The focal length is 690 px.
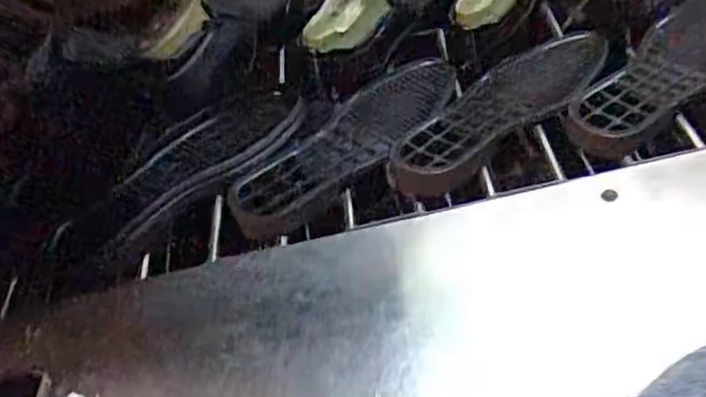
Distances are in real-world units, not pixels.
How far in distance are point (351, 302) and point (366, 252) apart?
0.155 feet

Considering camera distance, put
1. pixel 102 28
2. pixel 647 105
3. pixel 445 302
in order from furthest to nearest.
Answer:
pixel 102 28 > pixel 647 105 > pixel 445 302

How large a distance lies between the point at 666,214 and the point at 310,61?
0.382 meters

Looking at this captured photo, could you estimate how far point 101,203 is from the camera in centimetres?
71.2

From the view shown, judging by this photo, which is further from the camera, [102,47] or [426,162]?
[102,47]

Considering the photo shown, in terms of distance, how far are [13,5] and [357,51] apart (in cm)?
33.0

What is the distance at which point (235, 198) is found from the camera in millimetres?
662

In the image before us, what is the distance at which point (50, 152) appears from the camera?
0.700 m

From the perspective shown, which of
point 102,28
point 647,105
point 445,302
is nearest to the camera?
point 445,302

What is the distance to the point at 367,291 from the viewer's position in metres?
0.536

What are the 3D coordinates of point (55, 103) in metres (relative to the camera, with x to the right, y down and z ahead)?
(-0.291, -0.093, 0.702)

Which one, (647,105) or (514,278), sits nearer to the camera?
(514,278)

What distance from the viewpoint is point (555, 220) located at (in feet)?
1.785

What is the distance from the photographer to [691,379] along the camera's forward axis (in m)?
0.252

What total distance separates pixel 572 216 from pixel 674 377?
0.303 metres

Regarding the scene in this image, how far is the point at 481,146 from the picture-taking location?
2.141 feet

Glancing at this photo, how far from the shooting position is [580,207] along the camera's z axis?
0.547 meters

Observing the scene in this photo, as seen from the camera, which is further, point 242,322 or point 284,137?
point 284,137

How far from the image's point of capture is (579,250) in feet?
1.748

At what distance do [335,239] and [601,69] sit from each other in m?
0.346

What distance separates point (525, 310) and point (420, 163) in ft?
0.597

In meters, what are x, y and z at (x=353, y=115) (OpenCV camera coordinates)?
(0.000, -0.086, 0.717)

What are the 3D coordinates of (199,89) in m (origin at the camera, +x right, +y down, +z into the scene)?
(-0.157, -0.112, 0.726)
